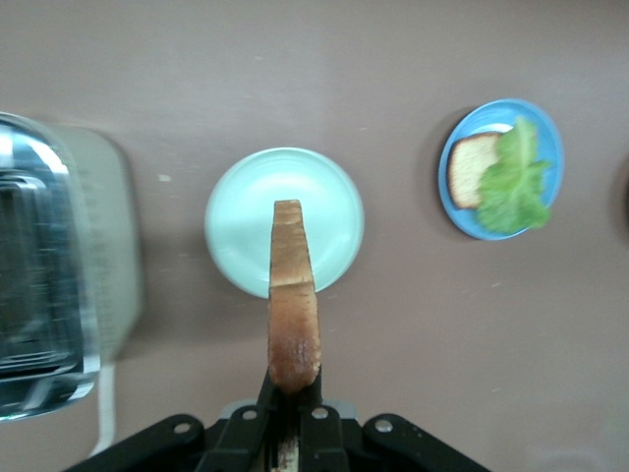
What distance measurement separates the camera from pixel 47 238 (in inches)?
11.60

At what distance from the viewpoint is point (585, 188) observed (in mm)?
609

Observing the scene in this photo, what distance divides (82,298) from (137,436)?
252 millimetres

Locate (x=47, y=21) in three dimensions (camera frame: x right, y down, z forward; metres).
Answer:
(-0.297, -0.241, 0.416)

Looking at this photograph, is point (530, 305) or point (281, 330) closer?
point (281, 330)

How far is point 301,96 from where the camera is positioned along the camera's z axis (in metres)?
0.489

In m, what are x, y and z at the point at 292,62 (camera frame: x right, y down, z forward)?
(-0.032, -0.224, 0.478)

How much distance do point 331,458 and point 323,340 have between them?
0.485 meters

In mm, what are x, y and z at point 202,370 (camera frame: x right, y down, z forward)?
(-162, 183, 534)

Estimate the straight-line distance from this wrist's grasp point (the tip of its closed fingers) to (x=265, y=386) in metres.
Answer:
0.028

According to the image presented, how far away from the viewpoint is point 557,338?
2.159 feet

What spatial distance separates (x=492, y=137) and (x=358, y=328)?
0.336m

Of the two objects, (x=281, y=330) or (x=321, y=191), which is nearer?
(x=281, y=330)

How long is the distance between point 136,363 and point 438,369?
1.502 ft

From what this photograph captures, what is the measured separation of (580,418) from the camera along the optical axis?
708mm

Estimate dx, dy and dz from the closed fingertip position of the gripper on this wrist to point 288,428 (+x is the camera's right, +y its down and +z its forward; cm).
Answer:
(0.0, 0.4, -3.1)

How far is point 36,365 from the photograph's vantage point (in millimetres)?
314

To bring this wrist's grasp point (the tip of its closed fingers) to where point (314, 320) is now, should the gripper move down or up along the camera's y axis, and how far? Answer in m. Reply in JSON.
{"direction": "up", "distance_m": 0.033}

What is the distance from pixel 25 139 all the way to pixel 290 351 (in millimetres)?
275

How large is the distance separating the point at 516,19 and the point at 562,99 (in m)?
0.140

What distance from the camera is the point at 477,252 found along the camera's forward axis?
59.0 cm

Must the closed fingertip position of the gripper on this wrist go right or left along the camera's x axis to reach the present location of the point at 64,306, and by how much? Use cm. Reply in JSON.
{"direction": "left", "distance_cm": 19.7}

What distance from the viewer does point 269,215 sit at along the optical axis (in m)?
0.503

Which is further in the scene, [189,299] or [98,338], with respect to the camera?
[189,299]

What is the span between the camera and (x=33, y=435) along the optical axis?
0.503m

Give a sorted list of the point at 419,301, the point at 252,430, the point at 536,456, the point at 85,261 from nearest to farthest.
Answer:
the point at 252,430 < the point at 85,261 < the point at 419,301 < the point at 536,456

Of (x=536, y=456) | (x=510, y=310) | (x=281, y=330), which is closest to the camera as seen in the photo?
(x=281, y=330)
